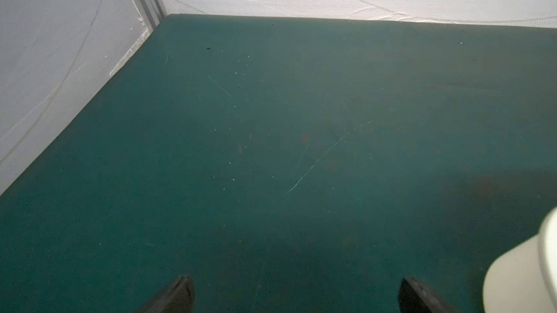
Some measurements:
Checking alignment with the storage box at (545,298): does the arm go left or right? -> right
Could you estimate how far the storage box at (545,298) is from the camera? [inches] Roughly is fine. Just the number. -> 3
